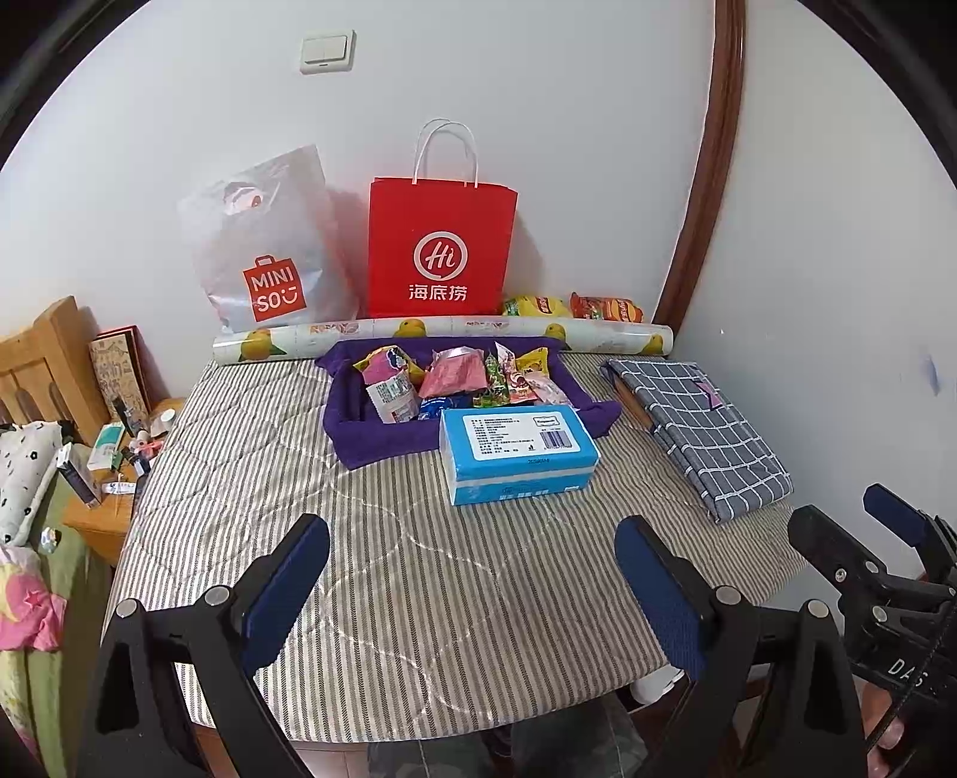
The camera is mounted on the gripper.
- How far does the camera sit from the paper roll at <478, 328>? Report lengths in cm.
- Close to 58.3 centimetres.
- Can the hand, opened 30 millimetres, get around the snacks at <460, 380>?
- No
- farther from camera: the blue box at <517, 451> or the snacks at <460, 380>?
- The snacks is farther.
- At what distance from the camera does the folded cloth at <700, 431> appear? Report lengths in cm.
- Somewhere near 47.8 centimetres.
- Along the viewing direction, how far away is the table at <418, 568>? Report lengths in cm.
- That's 30.8 centimetres.
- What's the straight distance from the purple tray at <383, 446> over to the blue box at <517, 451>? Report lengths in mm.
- My estimate is 147 millimetres.
